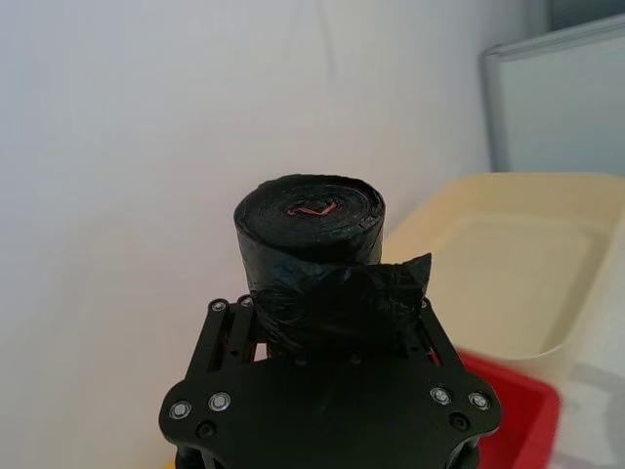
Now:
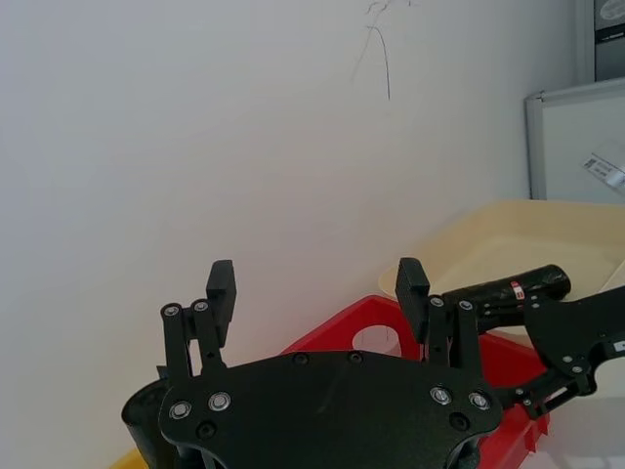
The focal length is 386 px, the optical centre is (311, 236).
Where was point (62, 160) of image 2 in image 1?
out of view
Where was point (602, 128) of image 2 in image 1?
[562, 83]
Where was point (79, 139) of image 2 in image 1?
out of view
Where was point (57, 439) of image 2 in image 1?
out of view
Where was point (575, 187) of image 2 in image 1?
[538, 147]
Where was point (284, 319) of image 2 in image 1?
hidden
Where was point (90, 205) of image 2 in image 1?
out of view
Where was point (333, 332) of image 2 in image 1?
hidden
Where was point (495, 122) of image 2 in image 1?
[453, 84]
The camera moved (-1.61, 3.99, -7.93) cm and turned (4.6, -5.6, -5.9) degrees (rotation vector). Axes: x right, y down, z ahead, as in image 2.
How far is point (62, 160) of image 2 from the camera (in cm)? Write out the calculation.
Same point in image 1: out of view, so can't triangulate
Estimated depth ~ 33.4 cm
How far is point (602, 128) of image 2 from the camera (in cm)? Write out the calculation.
Same point in image 1: (562, 83)
Lens distortion: small
Without the rotation = (562, 83) rotated by (-4.6, 5.6, 5.9) degrees = (626, 137)
Disparity in x = 626 - 602 = 24 px
Pixels from centre = 626 - 311 = 315 px
Depth = (focal length * move right - pixels from centre * move ahead) / disparity = (386 * (-1.61) - 315 * (-7.93)) / 24 = (-621.46 - (-2497.95)) / 24 = 1876.49 / 24 = 78.2 cm
